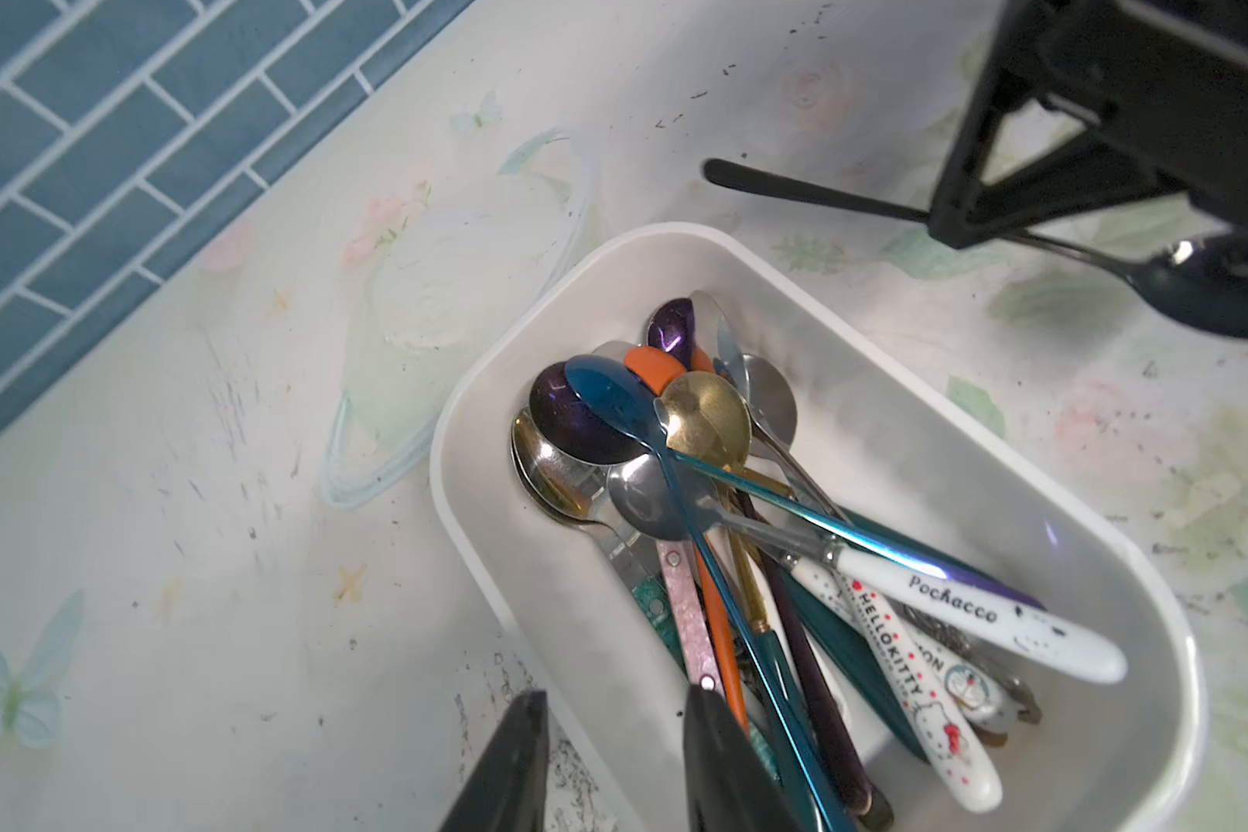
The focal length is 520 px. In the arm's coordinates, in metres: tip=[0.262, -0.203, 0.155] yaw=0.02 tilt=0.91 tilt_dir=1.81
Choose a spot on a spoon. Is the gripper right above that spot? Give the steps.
Spoon: pixel (814, 192)
Going straight down, the gripper lands at: (704, 668)
Offset right in the image ≈ 0.076 m
Offset up in the image ≈ 0.224 m
Image right, in the arm's axes = (cos(yaw), sin(yaw)) = (cos(0.02), sin(0.02)) = (1.000, 0.020)
Image up, in the arm's axes = (-sin(yaw), cos(yaw)) = (-0.020, 1.000)
Move = offset right * image right + offset up * image up = 0.076 * (1.000, 0.020) + 0.224 * (-0.020, 1.000) = (0.072, 0.226) m
Target = tip + move = (0.262, -0.203) + (0.072, 0.226) = (0.334, 0.023) m
Length of the move = sqrt(0.072^2 + 0.226^2) = 0.237 m
Lined up (within 0.02 m)? 0.237 >= 0.02, so no
